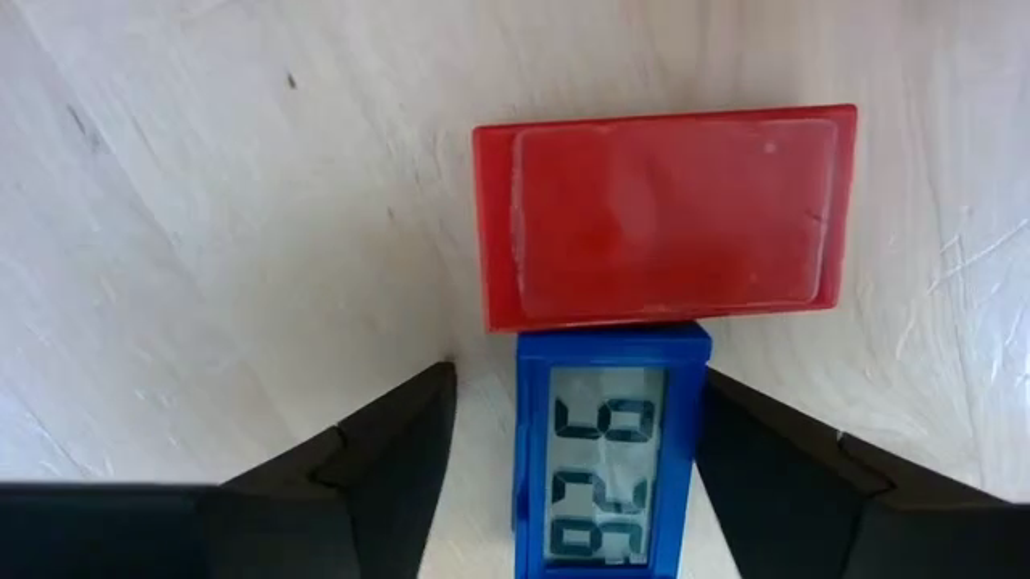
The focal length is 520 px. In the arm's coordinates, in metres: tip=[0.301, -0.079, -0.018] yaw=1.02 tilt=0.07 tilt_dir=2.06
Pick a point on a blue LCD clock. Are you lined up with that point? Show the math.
Blue LCD clock: at (609, 459)
Going straight down, the gripper lands at: (567, 385)
Gap right in the image ≈ 0.006 m
Gap up in the image ≈ -0.007 m
Image right, in the arm's axes = (cos(yaw), sin(yaw)) = (cos(1.02), sin(1.02)) = (0.523, 0.852)
Image up, in the arm's axes = (-sin(yaw), cos(yaw)) = (-0.852, 0.523)
Move = gap right * image right + gap up * image up = 0.006 * (0.523, 0.852) + (-0.007) * (-0.852, 0.523) = (0.009, 0.001) m
New position = tip + move = (0.301, -0.079) + (0.009, 0.001) = (0.310, -0.078) m
Distance to move = sqrt(0.009^2 + 0.001^2) = 0.009 m
Lined up (within 0.02 m)? 0.009 < 0.02, so yes
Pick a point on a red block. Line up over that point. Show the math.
Red block: at (663, 217)
Going straight down, the gripper lands at: (567, 385)
Gap right in the image ≈ 0.011 m
Gap up in the image ≈ 0.039 m
Image right, in the arm's axes = (cos(yaw), sin(yaw)) = (cos(1.02), sin(1.02)) = (0.523, 0.852)
Image up, in the arm's axes = (-sin(yaw), cos(yaw)) = (-0.852, 0.523)
Move = gap right * image right + gap up * image up = 0.011 * (0.523, 0.852) + 0.039 * (-0.852, 0.523) = (-0.027, 0.030) m
New position = tip + move = (0.301, -0.079) + (-0.027, 0.030) = (0.274, -0.049) m
Distance to move = sqrt((-0.027)^2 + 0.030^2) = 0.040 m
Lined up to begin with (within 0.02 m)? 0.040 >= 0.02, so no
